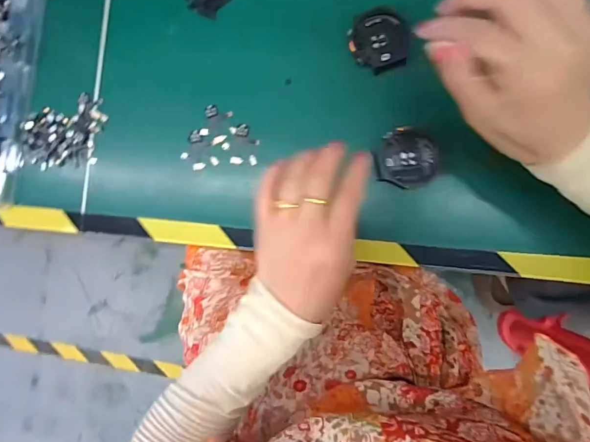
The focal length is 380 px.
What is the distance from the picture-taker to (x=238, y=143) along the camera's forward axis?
32.7cm

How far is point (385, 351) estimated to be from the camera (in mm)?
416

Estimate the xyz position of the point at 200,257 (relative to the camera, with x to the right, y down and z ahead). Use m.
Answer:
(-0.127, 0.046, 0.491)

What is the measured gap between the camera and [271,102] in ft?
1.213

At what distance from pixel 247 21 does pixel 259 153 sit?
5.02 inches

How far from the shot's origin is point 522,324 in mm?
985

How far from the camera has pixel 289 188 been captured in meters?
0.265

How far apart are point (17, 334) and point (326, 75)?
1322 mm

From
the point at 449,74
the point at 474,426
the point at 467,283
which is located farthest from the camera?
the point at 467,283

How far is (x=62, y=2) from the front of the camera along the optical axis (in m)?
0.343

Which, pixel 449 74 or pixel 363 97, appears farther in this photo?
pixel 363 97

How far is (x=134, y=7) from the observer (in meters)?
0.323

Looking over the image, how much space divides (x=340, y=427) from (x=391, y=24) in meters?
0.312

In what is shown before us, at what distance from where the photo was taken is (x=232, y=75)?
0.351 m

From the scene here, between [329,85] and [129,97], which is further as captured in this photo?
[329,85]

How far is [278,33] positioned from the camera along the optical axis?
351 mm

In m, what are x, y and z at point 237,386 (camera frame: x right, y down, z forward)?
(-0.046, 0.124, 0.301)

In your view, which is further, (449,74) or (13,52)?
(13,52)

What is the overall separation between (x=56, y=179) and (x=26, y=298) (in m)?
1.073

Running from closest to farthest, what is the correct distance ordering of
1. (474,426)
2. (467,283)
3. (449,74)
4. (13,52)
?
(449,74) < (474,426) < (13,52) < (467,283)

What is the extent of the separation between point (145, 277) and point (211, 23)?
92.8 cm

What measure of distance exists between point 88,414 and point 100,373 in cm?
13.0

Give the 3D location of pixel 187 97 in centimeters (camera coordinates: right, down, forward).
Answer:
(-10.3, -11.8, 33.7)
